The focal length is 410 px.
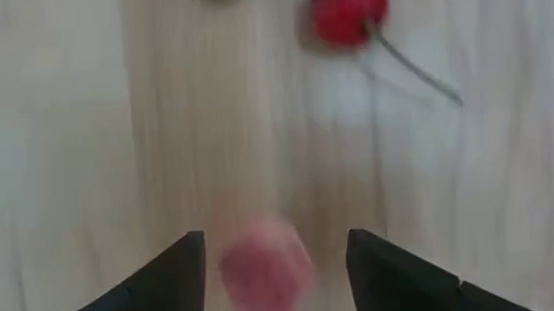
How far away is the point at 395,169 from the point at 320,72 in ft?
0.13

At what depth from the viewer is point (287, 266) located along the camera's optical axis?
0.415ft

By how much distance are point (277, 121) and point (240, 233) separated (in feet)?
0.13

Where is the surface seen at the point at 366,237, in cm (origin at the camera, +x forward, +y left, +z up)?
(10.1, -2.2, -2.0)

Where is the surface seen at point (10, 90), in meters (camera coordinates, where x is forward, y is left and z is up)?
(0.123, 0.086, 0.021)

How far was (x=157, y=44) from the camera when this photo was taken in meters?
0.13

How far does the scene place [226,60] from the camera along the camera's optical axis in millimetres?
128

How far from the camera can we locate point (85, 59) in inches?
4.92

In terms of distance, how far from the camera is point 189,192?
0.13 metres

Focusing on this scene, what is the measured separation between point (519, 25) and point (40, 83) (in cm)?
15.2

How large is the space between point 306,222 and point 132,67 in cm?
7.5

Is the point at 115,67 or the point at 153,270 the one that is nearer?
the point at 153,270

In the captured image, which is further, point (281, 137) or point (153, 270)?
point (281, 137)

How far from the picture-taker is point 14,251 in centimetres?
12.5

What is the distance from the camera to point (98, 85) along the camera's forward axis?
0.13 meters

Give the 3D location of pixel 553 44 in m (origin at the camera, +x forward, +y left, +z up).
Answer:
(0.136, -0.085, 0.034)

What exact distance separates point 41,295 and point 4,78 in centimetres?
7.2

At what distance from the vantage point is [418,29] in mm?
133

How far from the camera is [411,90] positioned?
0.13 meters

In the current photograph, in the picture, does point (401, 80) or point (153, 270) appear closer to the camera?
point (153, 270)

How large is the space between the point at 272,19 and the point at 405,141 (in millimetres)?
57
